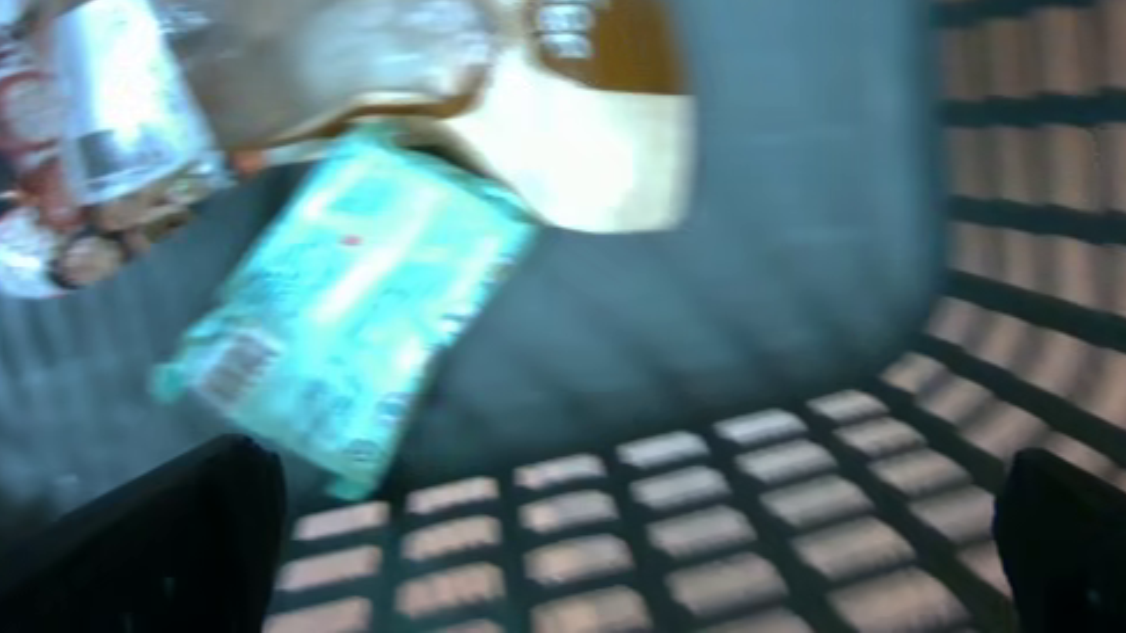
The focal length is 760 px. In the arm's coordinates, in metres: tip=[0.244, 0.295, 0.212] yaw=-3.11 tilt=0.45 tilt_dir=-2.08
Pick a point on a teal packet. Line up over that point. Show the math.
Teal packet: at (362, 284)
Where the gripper would land: (510, 275)
Gap right in the picture: about -0.047 m
Gap up in the picture: about 0.003 m
Picture right, in the arm's axes = (cos(yaw), sin(yaw)) = (cos(-3.11), sin(-3.11)) = (-1.000, -0.032)
Picture up, in the arm's axes = (-sin(yaw), cos(yaw)) = (0.032, -1.000)
Move = gap right * picture right + gap up * picture up = -0.047 * (-1.000, -0.032) + 0.003 * (0.032, -1.000) = (0.047, -0.001) m
Target = tip + move = (0.244, 0.295) + (0.047, -0.001) = (0.291, 0.294) m
Length of the move = sqrt(0.047^2 + (-0.001)^2) = 0.047 m
Lined up before the move (within 0.02 m)? 0.047 >= 0.02, so no
